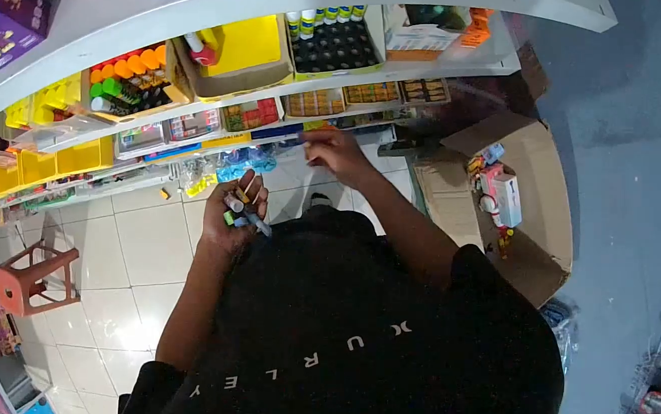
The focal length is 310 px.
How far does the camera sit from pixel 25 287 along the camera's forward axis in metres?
1.147

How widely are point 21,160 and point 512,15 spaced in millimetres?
1268

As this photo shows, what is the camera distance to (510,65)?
462 mm

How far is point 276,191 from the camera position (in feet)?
4.505

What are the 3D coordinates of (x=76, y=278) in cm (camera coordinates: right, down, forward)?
(-142.4, 44.4, 129.9)

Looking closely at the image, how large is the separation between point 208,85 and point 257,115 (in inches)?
11.12

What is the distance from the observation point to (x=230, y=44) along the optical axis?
0.389m

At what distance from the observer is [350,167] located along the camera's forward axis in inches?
20.29

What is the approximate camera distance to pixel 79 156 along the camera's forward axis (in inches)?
24.52

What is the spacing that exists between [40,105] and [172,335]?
402 millimetres

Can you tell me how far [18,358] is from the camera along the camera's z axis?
1.193m

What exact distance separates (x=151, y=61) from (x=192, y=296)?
1.145 feet

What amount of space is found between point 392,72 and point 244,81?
0.224 m

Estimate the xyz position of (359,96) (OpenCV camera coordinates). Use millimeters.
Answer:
(76, -260, 704)

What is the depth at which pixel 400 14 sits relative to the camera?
0.991 feet

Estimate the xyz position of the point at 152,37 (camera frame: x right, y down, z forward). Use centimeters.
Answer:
(-12.1, -12.2, 16.9)

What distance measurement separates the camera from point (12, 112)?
267 millimetres
